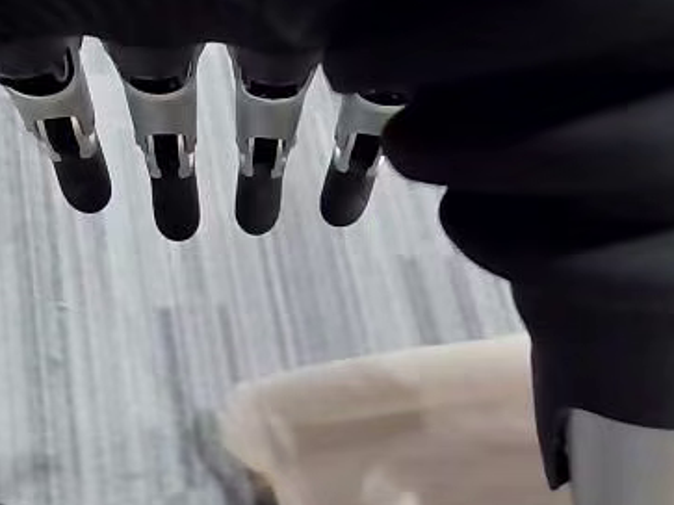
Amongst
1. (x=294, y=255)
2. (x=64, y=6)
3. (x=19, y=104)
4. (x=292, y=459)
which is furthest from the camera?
(x=294, y=255)

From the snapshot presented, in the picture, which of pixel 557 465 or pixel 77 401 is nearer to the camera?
pixel 557 465

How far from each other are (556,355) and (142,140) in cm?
12.9

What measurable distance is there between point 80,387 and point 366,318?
0.35 metres

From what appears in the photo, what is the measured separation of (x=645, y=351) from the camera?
63 millimetres

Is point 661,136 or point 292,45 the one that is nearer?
point 661,136

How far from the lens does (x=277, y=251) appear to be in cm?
71.0

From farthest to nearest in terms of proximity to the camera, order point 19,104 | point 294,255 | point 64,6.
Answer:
1. point 294,255
2. point 19,104
3. point 64,6

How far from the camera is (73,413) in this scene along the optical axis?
55.9cm

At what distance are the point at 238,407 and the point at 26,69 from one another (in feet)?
1.49

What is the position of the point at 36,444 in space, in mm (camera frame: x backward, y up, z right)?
(-537, -197, -308)

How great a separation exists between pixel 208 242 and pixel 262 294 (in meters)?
0.09

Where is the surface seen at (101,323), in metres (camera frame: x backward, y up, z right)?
(-0.601, -0.080, -0.263)

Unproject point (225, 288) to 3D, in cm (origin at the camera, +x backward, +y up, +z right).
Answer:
(-66.8, -4.5, -13.5)

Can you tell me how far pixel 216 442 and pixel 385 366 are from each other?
0.941ft

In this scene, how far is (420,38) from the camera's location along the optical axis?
6.0 cm

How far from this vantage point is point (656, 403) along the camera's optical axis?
65mm

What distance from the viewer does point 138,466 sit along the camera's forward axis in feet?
1.85

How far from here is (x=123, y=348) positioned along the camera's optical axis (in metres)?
0.60

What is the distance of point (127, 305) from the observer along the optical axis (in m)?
0.62

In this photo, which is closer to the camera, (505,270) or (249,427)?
(505,270)

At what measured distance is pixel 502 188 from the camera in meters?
0.06
